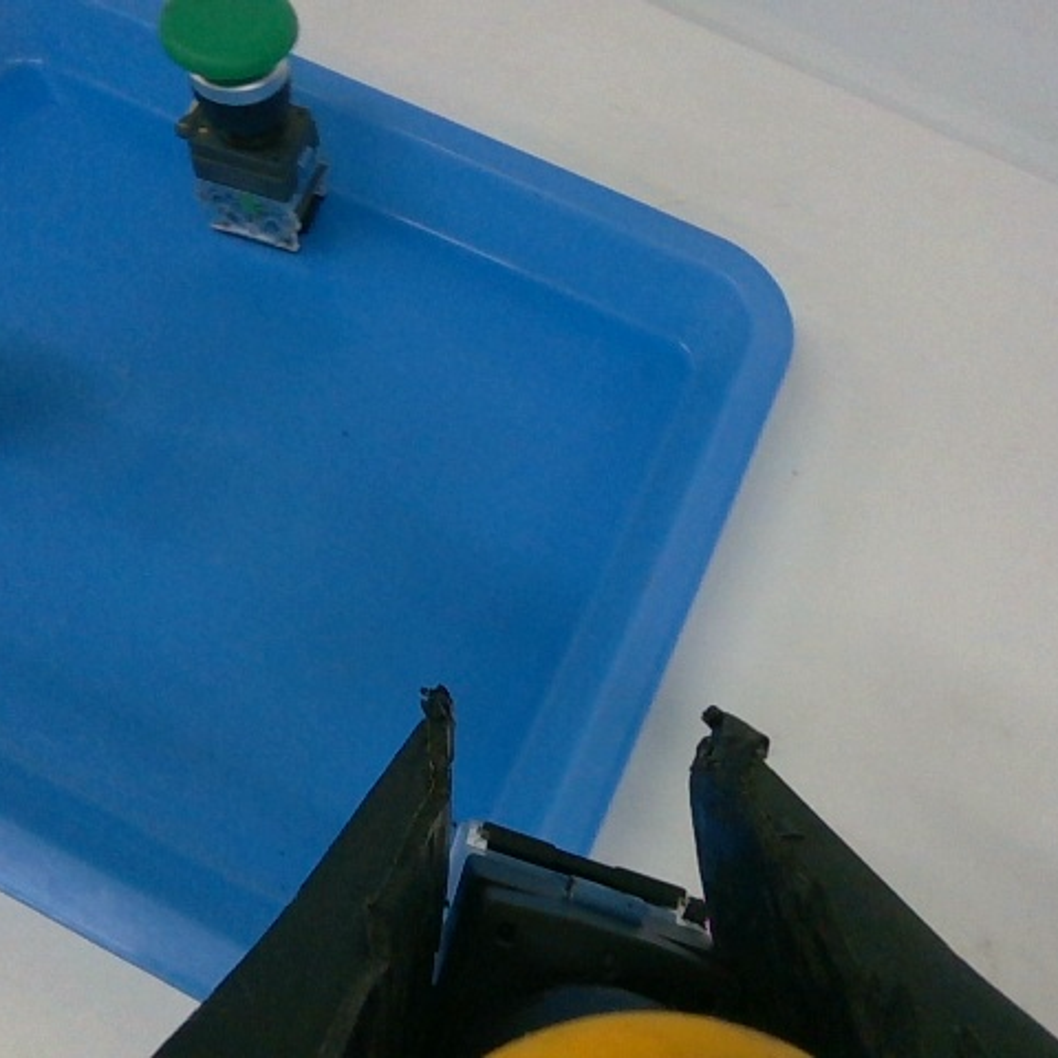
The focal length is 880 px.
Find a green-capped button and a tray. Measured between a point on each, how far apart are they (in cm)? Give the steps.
Green-capped button: pixel (225, 42), depth ≈ 23.5 cm
Tray: pixel (241, 494), depth ≈ 26.9 cm
Gap across the image ≈ 12.0 cm
Depth gap = 26.9 - 23.5 = 3.4 cm
Distance = √(gap across the image² + depth gap²) = √(12.0² + 3.4²) = 12.5 cm
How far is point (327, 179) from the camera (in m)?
0.303
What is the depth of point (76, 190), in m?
0.305
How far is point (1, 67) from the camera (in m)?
0.321
